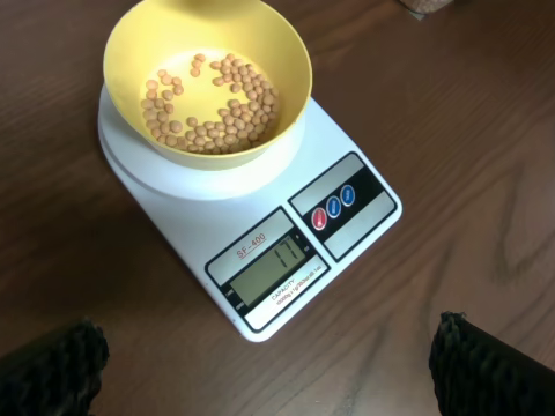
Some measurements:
<question>What is the distance that the fingertips are from the bowl at pixel (287, 62)? Report lengths in inches. Round it.</question>
<answer>8</answer>
<question>Approach-axis distance from fingertips to the mid-table scale at pixel (190, 220), please. Report lengths in inches. Round it.</question>
<answer>6</answer>
<question>Which one is closer to the fingertips here, the display at pixel (272, 268) or the buttons at pixel (338, 205)?</question>
<answer>display</answer>
<question>How far does the mid-table scale at pixel (190, 220) sit to either side of the jaws? Report lengths in inches. Round it.</question>
<answer>2 to the left</answer>
